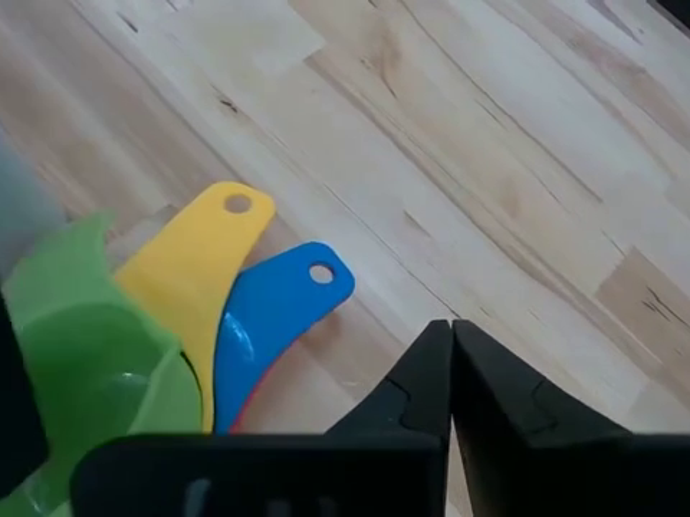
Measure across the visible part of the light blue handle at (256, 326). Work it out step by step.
Actual size ≈ 6.5 cm
Edges: (214, 374), (328, 247)
Size in the image = √((328 − 214)² + (374 − 247)²) = 171 px
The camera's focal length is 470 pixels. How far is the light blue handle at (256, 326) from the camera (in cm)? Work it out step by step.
Distance = focal length × actual size ÷ size in the image = 470 × 6.5 ÷ 171 = 17.9 cm
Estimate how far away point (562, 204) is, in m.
0.274
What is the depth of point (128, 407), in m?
0.150
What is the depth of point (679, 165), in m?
0.300
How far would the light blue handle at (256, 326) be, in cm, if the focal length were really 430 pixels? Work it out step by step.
Distance = focal length × actual size ÷ size in the image = 430 × 6.5 ÷ 171 = 16.3 cm
